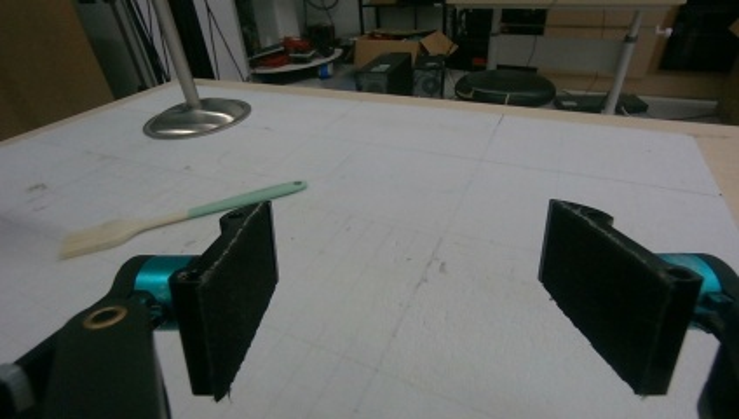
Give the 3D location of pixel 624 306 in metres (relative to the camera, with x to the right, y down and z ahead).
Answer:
(0.050, 0.019, 0.073)

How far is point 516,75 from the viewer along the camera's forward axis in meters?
1.292

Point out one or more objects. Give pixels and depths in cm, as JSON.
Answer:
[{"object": "brush", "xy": [173, 219], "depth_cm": 33.2}]

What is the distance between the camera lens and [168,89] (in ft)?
2.253

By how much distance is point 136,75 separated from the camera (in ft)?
6.826

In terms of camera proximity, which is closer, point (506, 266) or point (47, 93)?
point (506, 266)

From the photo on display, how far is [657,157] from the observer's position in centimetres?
36.7

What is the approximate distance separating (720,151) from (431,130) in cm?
28.8

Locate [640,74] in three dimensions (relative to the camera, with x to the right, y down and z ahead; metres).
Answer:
(1.556, -0.771, 2.157)

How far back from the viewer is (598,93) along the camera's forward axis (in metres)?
2.166

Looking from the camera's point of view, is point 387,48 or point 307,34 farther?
point 307,34

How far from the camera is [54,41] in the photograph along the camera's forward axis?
1.580 metres

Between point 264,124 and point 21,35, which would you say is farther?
point 21,35

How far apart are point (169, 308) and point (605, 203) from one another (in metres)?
0.335

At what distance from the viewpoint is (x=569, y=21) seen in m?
2.183

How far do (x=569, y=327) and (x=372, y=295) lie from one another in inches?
4.61

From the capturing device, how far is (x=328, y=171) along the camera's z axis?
1.263 feet

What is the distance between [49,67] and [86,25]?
2.028ft
